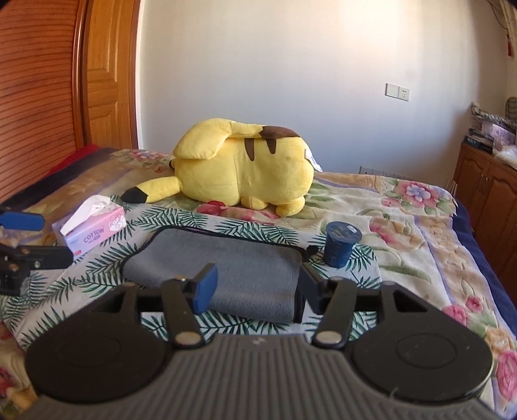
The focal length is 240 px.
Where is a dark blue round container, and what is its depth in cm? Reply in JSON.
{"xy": [343, 235], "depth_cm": 39.8}
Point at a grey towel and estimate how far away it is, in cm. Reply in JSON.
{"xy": [257, 279], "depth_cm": 36.7}
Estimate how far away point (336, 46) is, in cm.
117.7
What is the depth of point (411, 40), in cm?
100.1
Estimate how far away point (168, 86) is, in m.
1.542
